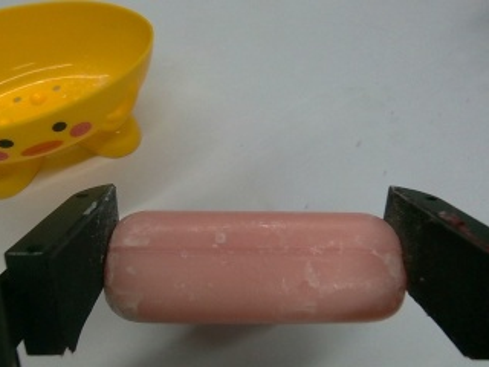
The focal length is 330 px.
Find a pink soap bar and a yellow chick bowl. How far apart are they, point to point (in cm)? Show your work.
Pink soap bar: at (240, 266), depth ≈ 7.6 cm
Yellow chick bowl: at (17, 80), depth ≈ 17.2 cm
Difference across the image ≈ 13.2 cm
Depth difference = 17.2 − 7.6 = 9.6 cm
Straight-line distance = √(difference across the image² + depth difference²) = √(13.2² + 9.6²) = 16.3 cm
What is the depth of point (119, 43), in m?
0.170
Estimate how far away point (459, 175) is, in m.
0.186
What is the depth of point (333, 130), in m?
0.198
